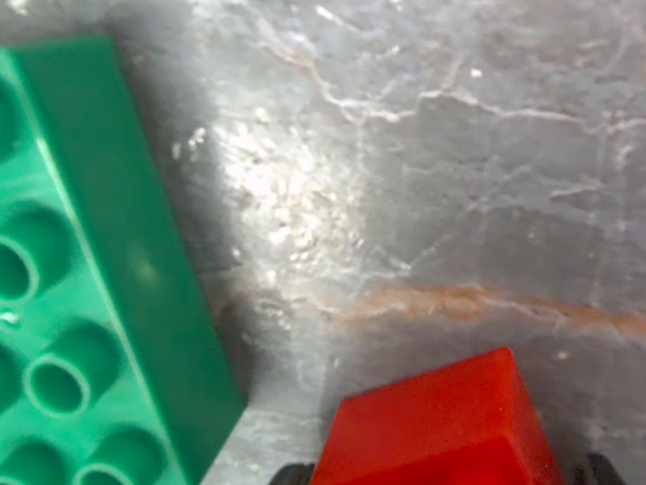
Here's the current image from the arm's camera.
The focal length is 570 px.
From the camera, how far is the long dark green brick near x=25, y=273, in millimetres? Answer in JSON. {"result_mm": 85}
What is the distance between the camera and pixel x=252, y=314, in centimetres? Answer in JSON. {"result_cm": 10.3}
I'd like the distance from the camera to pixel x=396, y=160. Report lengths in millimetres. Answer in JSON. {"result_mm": 85}
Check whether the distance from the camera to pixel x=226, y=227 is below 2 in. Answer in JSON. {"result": false}
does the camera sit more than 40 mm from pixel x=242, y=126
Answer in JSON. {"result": true}
